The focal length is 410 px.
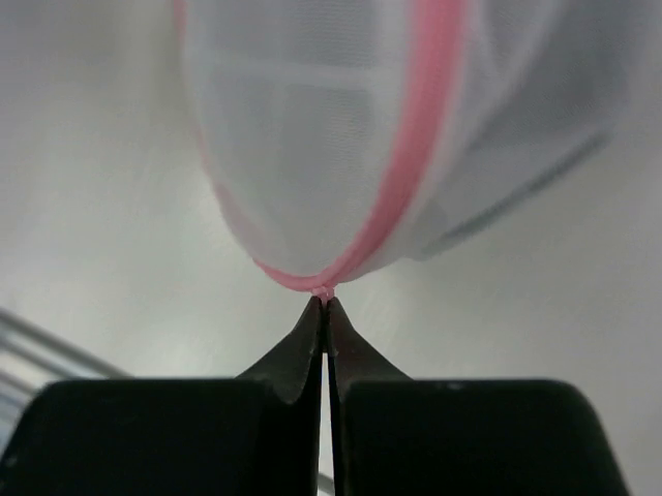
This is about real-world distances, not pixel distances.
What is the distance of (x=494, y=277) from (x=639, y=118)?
98 millimetres

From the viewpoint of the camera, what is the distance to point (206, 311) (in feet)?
0.828

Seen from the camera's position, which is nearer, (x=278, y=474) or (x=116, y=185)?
(x=278, y=474)

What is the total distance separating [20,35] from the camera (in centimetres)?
21.7

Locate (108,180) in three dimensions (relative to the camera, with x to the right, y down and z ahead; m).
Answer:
(-0.130, -0.040, 0.235)

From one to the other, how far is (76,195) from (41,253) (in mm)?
51

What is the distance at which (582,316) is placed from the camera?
0.215m

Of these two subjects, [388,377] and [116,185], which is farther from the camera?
[116,185]

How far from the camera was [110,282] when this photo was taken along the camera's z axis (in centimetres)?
25.7

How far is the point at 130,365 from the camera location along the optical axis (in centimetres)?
27.6

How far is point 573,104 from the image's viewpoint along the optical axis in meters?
0.183

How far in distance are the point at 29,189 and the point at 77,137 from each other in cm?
5.0

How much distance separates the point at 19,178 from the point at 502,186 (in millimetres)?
280

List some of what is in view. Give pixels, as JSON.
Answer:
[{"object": "bag", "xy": [310, 133]}]

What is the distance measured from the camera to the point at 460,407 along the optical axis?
0.106 ft

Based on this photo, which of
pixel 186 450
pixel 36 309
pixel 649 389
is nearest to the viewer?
pixel 186 450

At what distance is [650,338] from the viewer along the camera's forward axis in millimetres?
213

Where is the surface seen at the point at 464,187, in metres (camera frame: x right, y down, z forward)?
(0.068, -0.031, 0.203)
